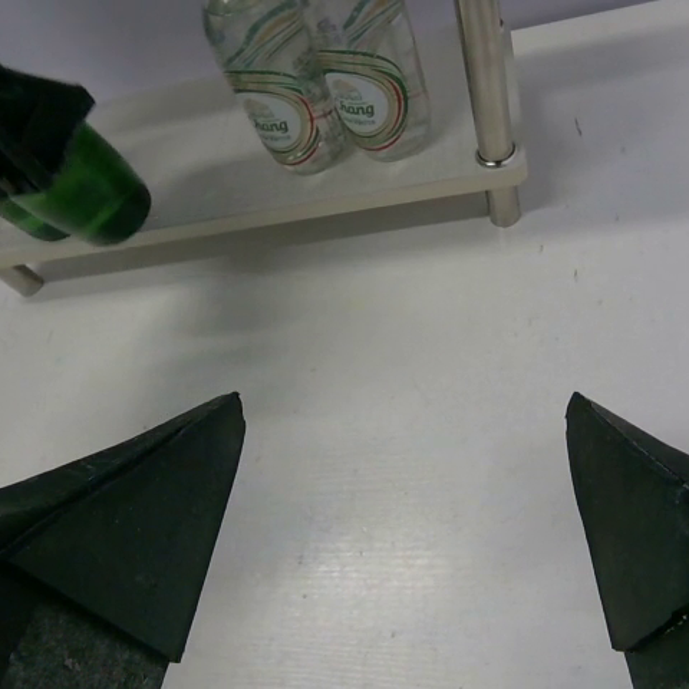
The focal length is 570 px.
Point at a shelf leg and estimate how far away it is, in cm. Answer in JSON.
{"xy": [494, 108], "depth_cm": 35.7}
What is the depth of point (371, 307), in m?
0.436
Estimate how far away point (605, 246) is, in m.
0.418
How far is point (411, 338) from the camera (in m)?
0.414
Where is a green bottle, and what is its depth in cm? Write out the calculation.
Location: (96, 201)
Endpoints: (59, 229), (125, 160)
Apparent span = √((125 − 59)² + (229 − 160)²) = 95 px
Physical span ≈ 6.2 cm
Distance = focal length × physical span / apparent span = 570 × 6.2 / 95 = 37.2 cm
